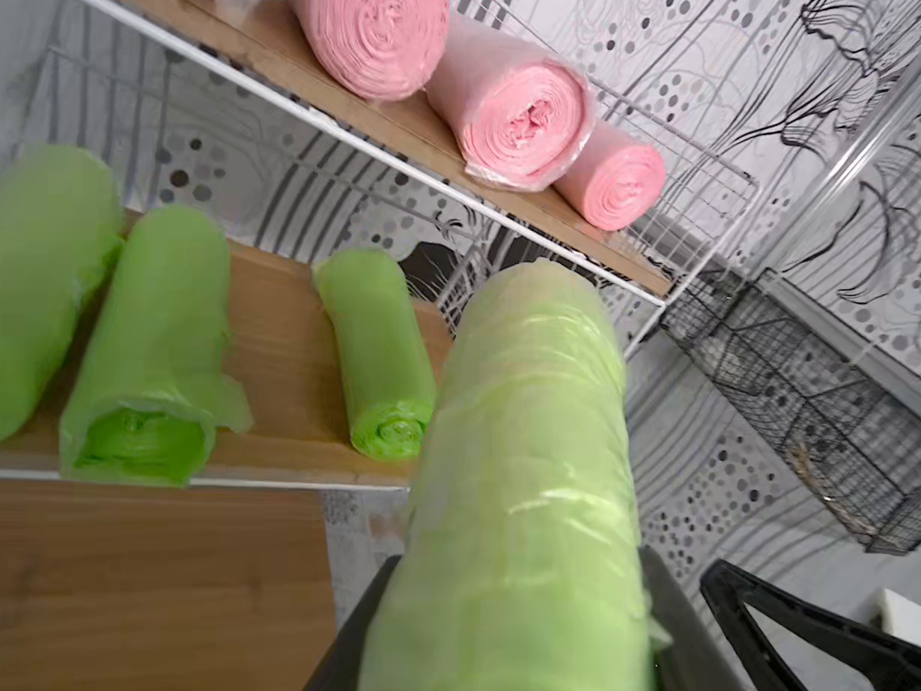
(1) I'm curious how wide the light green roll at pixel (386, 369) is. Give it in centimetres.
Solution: Approximately 4.9 cm.
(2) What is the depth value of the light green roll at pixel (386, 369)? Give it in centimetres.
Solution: Approximately 27.9 cm.
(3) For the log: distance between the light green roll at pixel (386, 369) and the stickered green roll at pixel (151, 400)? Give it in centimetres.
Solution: Approximately 11.8 cm.
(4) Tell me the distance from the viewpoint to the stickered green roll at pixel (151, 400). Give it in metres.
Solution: Approximately 0.176 m.
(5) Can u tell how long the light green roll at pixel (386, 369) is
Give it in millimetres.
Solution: Approximately 139 mm.
